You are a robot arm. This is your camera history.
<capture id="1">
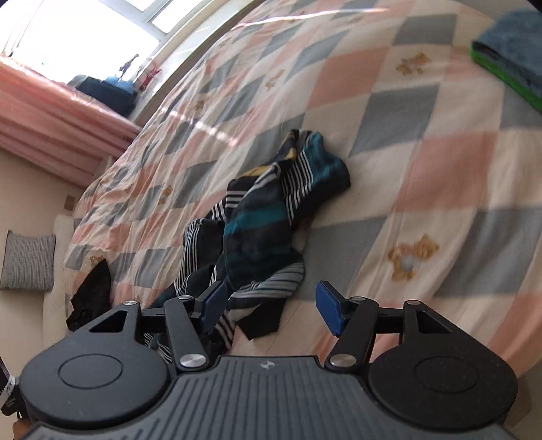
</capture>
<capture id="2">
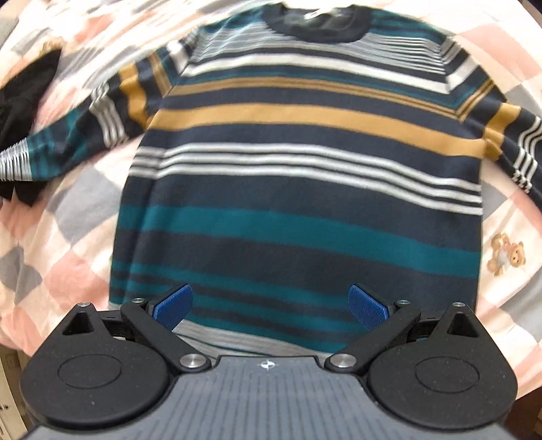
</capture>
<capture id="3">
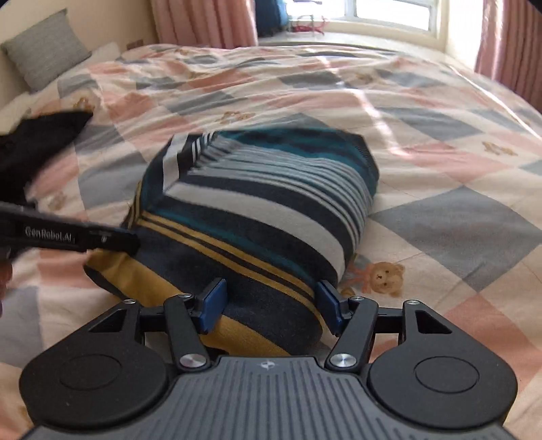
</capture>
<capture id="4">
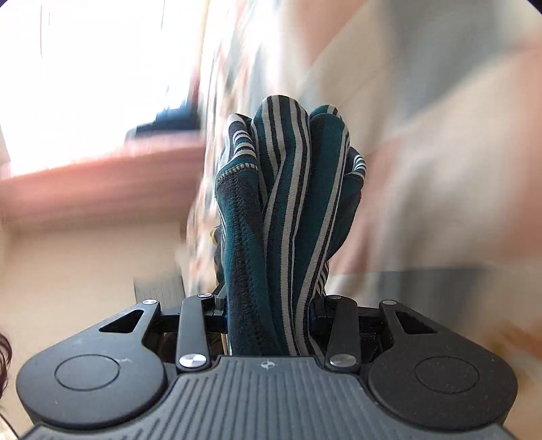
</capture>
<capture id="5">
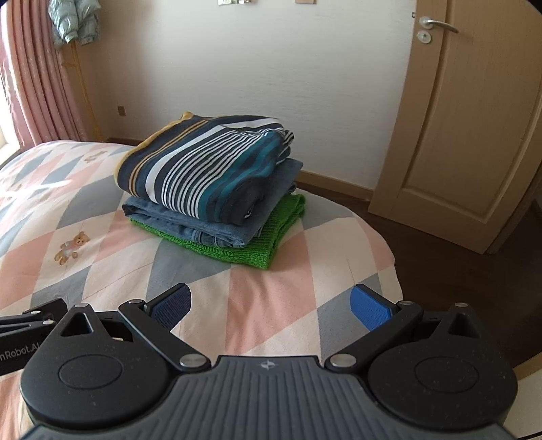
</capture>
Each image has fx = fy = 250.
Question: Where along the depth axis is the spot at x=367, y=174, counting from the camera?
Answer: The depth is 125.2 centimetres.

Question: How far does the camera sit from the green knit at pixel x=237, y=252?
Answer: 36.3 centimetres.

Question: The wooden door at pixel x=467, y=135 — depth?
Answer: Maybe 78.4 centimetres.

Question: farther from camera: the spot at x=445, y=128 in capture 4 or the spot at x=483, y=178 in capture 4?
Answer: The spot at x=445, y=128 in capture 4 is further.

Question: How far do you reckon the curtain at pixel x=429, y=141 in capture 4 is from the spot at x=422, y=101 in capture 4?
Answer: Approximately 3.4 centimetres.

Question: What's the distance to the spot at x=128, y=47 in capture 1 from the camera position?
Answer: The camera is 158.2 centimetres from the spot at x=128, y=47 in capture 1.

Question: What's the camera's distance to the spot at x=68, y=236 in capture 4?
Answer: It's roughly 181.8 centimetres from the lens.

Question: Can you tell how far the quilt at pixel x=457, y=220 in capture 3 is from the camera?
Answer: Somewhere near 21.3 centimetres.

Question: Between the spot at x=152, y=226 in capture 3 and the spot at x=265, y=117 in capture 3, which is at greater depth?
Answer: The spot at x=265, y=117 in capture 3 lies farther out.

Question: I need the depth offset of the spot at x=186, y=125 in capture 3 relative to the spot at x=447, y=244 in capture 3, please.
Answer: Approximately 23.5 centimetres.

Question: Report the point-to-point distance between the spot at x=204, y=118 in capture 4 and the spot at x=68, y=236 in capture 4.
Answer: The distance is about 165.7 centimetres.

